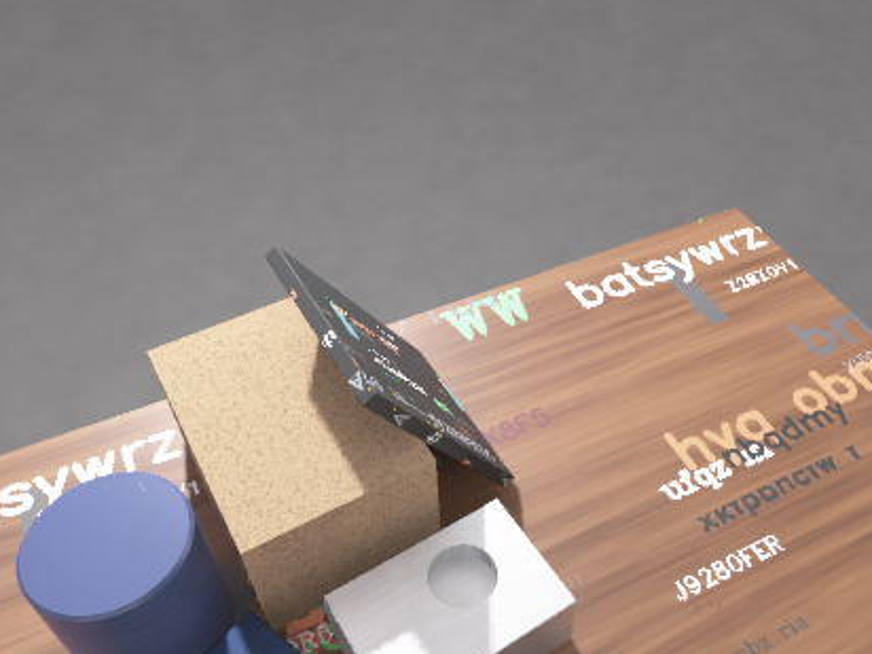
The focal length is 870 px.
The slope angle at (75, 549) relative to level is 0 deg.
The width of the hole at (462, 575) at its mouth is 3 cm.
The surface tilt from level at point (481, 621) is 0 deg.
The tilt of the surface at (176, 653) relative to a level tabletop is 90 deg.
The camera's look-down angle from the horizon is 46 deg.
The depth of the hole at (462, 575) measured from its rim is 1 cm.
